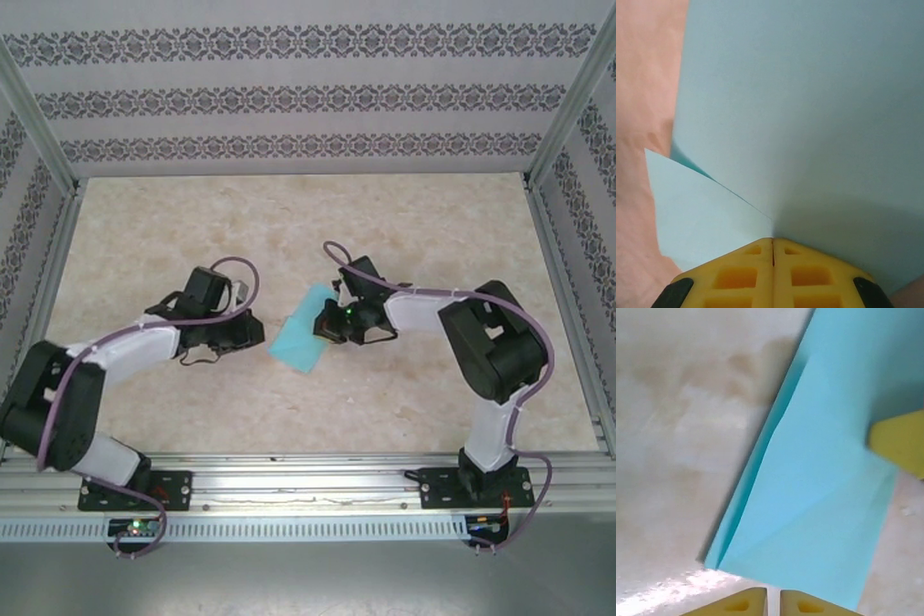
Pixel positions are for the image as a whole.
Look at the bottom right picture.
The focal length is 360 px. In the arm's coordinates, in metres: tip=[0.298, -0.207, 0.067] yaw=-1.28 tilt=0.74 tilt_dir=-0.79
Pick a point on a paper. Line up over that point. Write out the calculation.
Paper: pixel (842, 466)
Going straight down, the gripper lands at: (685, 553)
Offset right in the picture ≈ 0.084 m
Offset up in the picture ≈ 0.028 m
Picture right, in the arm's axes = (cos(yaw), sin(yaw)) = (cos(-1.28), sin(-1.28)) = (0.287, -0.958)
Picture up, in the arm's axes = (-sin(yaw), cos(yaw)) = (0.958, 0.287)
Move = offset right × picture right + offset up × picture up = 0.084 × (0.287, -0.958) + 0.028 × (0.958, 0.287) = (0.051, -0.072) m
Goal = tip + move = (0.298, -0.207) + (0.051, -0.072) = (0.349, -0.279) m
Length of the move = √(0.051² + (-0.072)²) = 0.088 m
Lined up already (within 0.02 m)? 0.088 ≥ 0.02, so no
